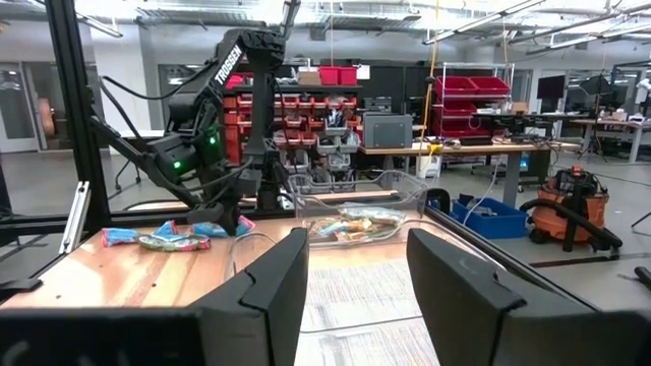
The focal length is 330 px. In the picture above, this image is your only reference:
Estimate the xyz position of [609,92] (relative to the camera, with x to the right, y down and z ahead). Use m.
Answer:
(4.202, -1.376, 4.855)

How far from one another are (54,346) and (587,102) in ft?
20.659

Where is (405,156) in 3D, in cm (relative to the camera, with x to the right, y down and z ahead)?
(54.1, -19.7, 229.0)

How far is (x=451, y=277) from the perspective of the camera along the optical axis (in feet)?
0.251

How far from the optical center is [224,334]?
4.1 centimetres

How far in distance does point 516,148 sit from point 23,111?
5.783m

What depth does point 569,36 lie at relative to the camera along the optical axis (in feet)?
16.411

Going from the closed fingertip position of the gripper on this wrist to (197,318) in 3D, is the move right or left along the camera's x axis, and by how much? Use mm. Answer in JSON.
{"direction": "left", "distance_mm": 24}

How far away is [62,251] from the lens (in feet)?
1.892

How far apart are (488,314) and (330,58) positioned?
5.128 meters

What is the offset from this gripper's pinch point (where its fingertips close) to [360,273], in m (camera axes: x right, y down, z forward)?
(0.040, 0.118, 0.392)

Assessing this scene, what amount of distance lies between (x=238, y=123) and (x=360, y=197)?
167.0 centimetres

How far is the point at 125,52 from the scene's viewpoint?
470.1 cm

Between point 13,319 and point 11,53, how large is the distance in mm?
5962

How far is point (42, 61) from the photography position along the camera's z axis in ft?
13.941

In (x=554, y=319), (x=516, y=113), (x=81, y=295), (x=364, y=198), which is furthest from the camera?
(x=516, y=113)

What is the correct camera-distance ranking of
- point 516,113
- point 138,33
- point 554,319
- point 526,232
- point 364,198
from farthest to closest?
1. point 138,33
2. point 516,113
3. point 526,232
4. point 364,198
5. point 554,319

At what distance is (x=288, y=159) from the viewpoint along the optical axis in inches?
92.83

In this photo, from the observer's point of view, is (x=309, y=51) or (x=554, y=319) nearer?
(x=554, y=319)

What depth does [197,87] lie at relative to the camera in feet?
1.795

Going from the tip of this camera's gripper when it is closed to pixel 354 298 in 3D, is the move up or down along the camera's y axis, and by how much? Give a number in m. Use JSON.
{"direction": "down", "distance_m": 0.134}

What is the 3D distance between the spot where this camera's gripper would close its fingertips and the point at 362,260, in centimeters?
44.7

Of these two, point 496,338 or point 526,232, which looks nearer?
point 496,338

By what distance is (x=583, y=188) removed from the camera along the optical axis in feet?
7.641

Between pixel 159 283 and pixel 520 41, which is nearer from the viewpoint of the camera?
pixel 159 283

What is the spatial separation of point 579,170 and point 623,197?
1750 millimetres

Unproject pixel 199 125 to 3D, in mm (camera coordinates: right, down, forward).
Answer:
(-211, -97, 543)
